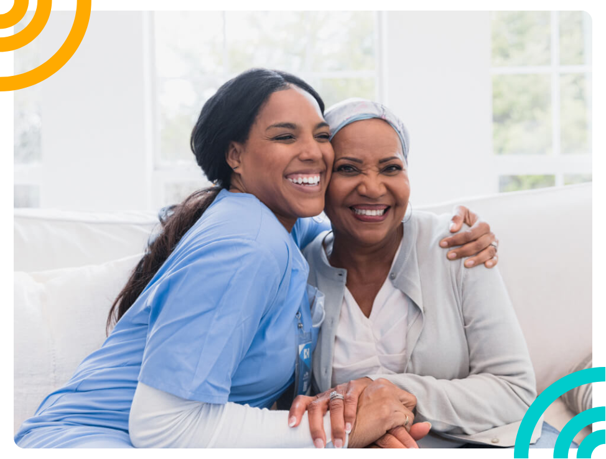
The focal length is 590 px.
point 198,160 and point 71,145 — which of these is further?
point 71,145

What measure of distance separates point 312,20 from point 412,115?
822 mm

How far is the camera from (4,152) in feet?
2.88

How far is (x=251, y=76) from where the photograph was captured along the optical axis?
4.68 ft

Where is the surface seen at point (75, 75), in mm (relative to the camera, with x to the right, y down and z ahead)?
(-1234, -835, 3199)

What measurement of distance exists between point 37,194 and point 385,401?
285 centimetres

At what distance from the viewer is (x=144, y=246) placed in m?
1.89

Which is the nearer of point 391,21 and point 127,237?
point 127,237

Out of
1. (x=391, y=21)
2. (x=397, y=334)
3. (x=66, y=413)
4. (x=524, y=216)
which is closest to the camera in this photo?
(x=66, y=413)

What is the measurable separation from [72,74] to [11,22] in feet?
8.63

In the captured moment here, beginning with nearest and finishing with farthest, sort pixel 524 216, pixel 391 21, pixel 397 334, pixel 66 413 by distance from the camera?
pixel 66 413 < pixel 397 334 < pixel 524 216 < pixel 391 21

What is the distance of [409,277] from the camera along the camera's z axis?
5.12 feet

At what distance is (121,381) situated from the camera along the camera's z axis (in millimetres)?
1293

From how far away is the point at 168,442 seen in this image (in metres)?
1.10

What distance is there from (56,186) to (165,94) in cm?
80

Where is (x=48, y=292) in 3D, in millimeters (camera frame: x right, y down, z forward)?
(-722, 179, 1676)

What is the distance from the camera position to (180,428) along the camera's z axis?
1.10 metres

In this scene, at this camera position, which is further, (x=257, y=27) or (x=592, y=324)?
(x=257, y=27)

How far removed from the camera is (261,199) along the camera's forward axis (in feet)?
4.78

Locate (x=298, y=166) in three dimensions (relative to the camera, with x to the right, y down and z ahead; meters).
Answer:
(-0.01, -0.15, 1.41)

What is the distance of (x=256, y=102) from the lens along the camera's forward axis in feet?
4.56

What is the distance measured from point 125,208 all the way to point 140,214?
131 cm

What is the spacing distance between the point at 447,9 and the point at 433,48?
0.70 feet
